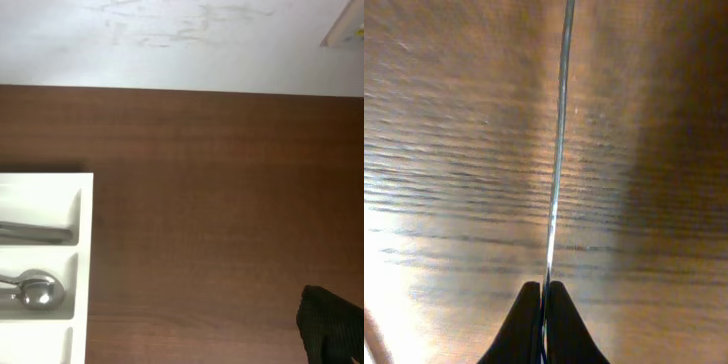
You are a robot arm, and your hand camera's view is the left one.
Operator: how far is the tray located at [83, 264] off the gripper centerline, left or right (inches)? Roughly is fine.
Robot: Left: 3in
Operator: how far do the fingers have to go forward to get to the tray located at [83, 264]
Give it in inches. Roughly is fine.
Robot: 12in
